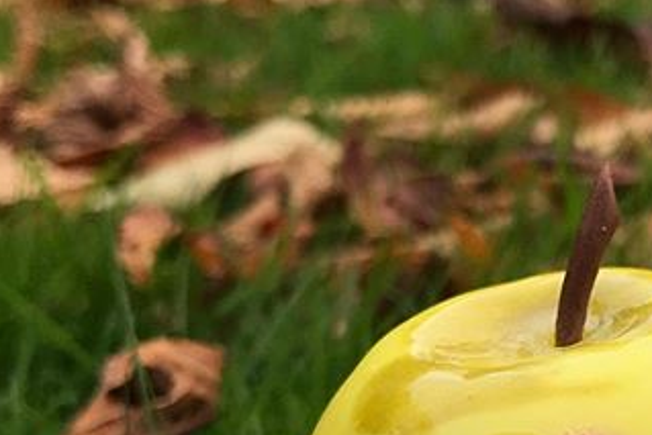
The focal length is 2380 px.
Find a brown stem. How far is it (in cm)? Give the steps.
Position in the image: (585, 258)
Endpoints: (563, 348), (610, 166)
Apparent size = sqrt((610 - 563)**2 + (348 - 166)**2) = 188 px
Actual size ~ 2.3 cm
Depth = focal length * actual size / apparent size = 2380 * 2.3 / 188 = 29.1 cm
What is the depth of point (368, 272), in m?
0.473
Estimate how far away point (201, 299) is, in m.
0.466
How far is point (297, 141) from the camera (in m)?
0.546
